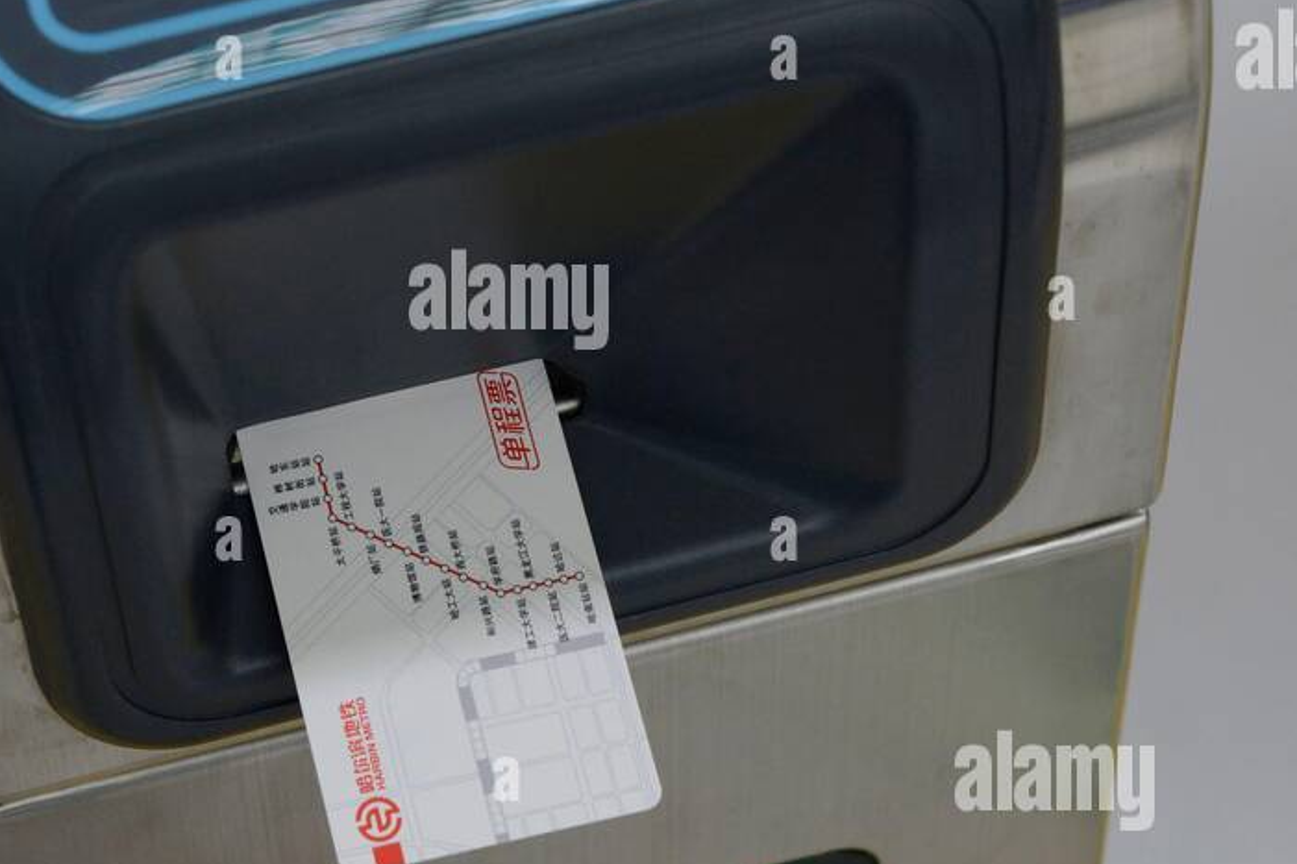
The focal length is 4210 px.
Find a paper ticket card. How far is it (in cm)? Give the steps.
Position in the image: (444, 618)
Edges: (383, 398), (511, 840)
Apparent span = √((511 - 383)² + (840 - 398)²) = 460 px
Physical span ≈ 7.7 cm
Distance from the camera = focal length × physical span / apparent span = 4210 × 7.7 / 460 = 70.5 cm
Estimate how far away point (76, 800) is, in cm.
73.7
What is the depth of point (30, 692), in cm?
71.4
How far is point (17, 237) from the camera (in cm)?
65.4
